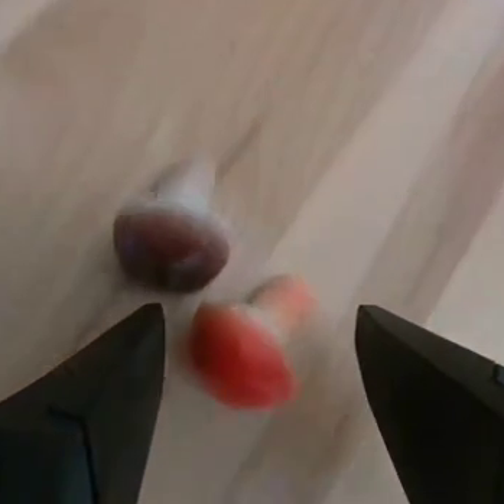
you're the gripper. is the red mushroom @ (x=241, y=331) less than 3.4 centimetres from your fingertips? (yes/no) yes
